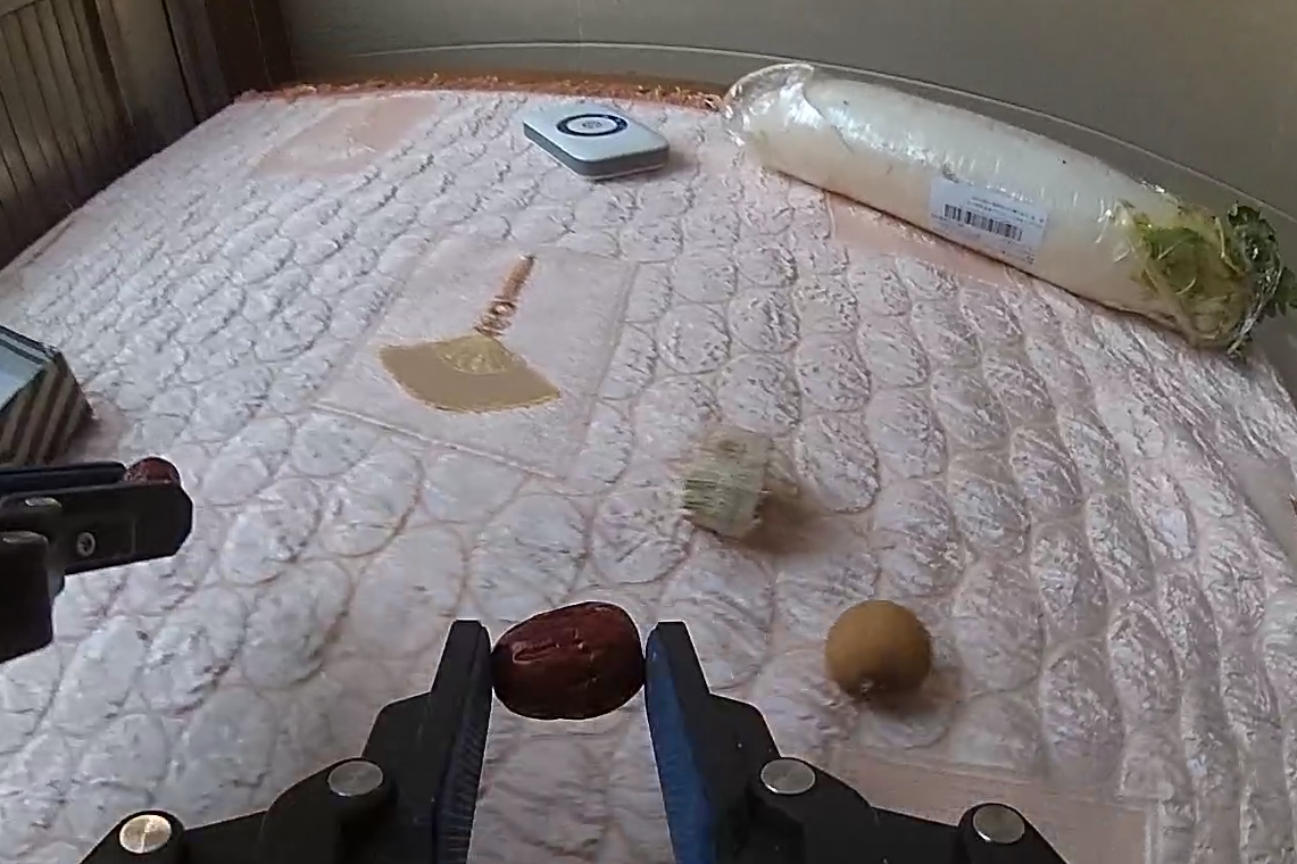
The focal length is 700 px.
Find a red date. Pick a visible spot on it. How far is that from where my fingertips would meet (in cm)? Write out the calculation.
Where the fingertips would meet: pixel (559, 661), depth ≈ 12.9 cm
Red date: pixel (567, 662), depth ≈ 11.7 cm
Ahead = object depth − fingertip depth = 11.7 − 12.9 = -1.2 cm
Right of the fingertips ≈ 0.1 cm
Down from the fingertips ≈ -0.3 cm
Total distance = √(ahead² + right² + down²) = √((-1.2)² + 0.1² + (-0.3)²) = 1.2 cm
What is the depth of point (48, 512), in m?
0.111
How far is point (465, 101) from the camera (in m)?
0.477
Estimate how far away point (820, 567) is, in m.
0.192
